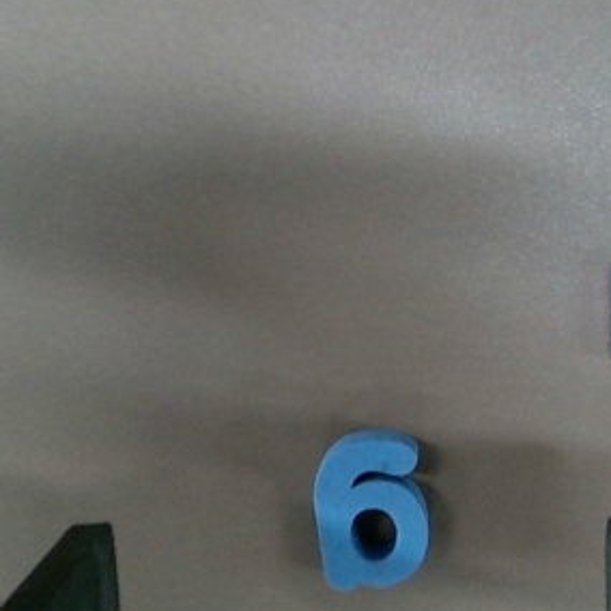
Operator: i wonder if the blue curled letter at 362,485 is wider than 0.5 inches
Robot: Yes.
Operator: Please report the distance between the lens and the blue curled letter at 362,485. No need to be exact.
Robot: 7 inches.
